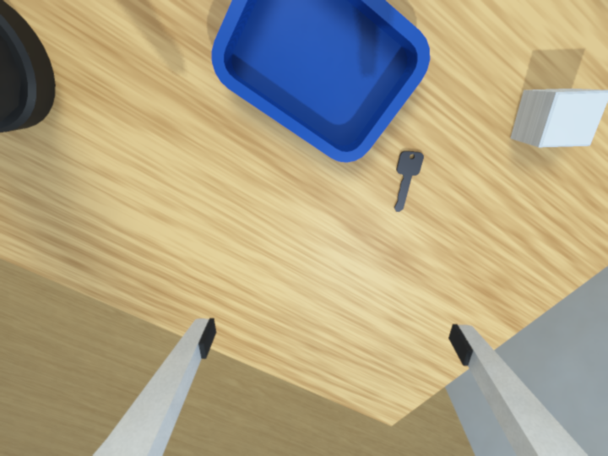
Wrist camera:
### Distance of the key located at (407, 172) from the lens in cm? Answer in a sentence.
The depth at the key located at (407, 172) is 23.9 centimeters.

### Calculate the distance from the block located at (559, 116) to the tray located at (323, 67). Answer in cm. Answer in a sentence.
The distance of the block located at (559, 116) from the tray located at (323, 67) is about 15.6 centimeters.

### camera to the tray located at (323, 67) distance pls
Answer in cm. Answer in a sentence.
The tray located at (323, 67) has a depth from the camera of 20.6 centimeters.

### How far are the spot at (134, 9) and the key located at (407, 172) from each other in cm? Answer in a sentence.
Measured point to point, the spot at (134, 9) and the key located at (407, 172) are 22.2 centimeters apart.

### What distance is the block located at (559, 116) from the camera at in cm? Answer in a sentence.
Measured from the camera, the block located at (559, 116) is 19.0 centimeters away.

